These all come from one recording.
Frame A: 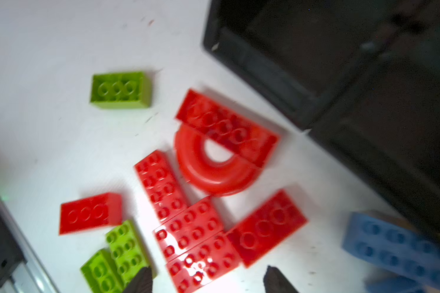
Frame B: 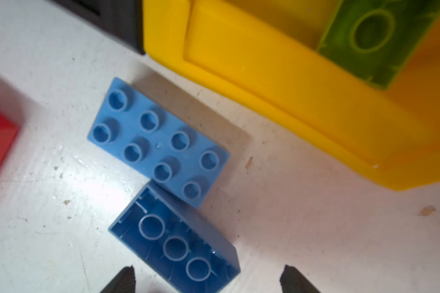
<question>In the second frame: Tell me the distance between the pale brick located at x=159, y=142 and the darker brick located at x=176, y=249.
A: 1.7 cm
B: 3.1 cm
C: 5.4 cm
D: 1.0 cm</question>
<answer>C</answer>
